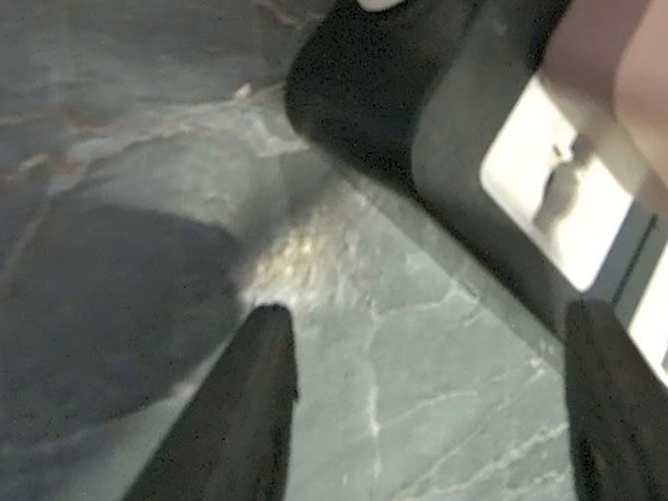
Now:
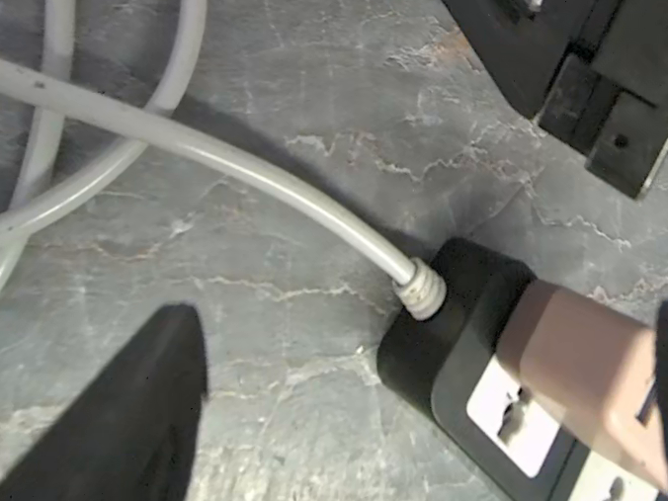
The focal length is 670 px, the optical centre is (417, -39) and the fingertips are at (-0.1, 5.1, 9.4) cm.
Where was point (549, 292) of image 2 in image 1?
out of view
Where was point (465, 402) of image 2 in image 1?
[479, 161]
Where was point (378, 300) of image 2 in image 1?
out of view
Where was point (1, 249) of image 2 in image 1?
out of view
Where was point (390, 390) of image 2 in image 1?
[320, 157]
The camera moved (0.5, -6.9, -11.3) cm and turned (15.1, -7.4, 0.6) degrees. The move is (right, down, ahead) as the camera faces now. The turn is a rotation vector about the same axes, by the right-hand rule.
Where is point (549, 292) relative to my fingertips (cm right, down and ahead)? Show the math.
Same point in image 1: out of view, so can't triangulate
Depth ≈ 19.5 cm
Right of the camera ≈ 3.8 cm
Down from the camera ≈ 9.0 cm
From the fingertips = (right, down, depth) − fingertips = (3.8, 9.0, 19.5) − (-0.1, 5.1, 9.4) = (3.9, 3.9, 10.1) cm
Would closing now pinch that exact spot? no
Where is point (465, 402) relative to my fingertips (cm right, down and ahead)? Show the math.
Same point in image 1: (479, 161)
Lens distortion: small
Without the rotation = (479, 161) rotated by (-15.1, 7.4, -0.6) degrees = (586, 382)
Disparity in x = 586 − 465 = 121 px
Pixels from centre = 586 − 417 = 169 px
Depth = (focal length × move right − pixels from centre × move ahead) ÷ disparity = (670 × 0.5 − 169 × (-11.3)) ÷ 121 = (335 − (-1909.7)) ÷ 121 = 2244.7 ÷ 121 = 18.6 cm
Right of the camera ≈ 1.3 cm
Down from the camera ≈ 11.5 cm
From the fingertips = (right, down, depth) − fingertips = (1.3, 11.5, 18.6) − (-0.1, 5.1, 9.4) = (1.4, 6.4, 9.2) cm
Would closing now pinch that exact spot? no
